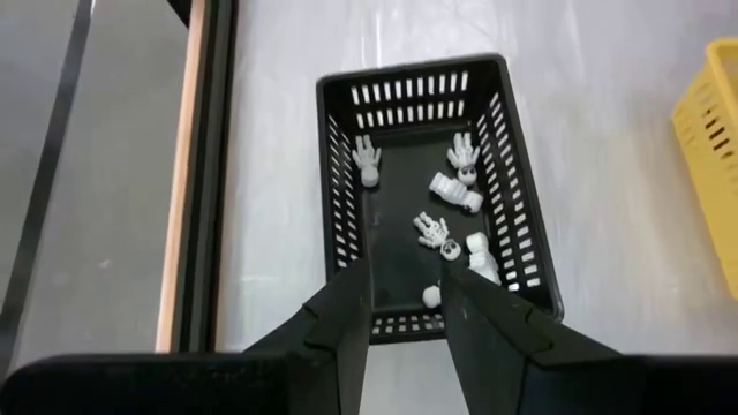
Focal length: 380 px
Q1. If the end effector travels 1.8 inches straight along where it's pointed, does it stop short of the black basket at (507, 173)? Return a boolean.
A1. True

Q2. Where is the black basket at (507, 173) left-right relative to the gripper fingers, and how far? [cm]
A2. Right by 6.7 centimetres

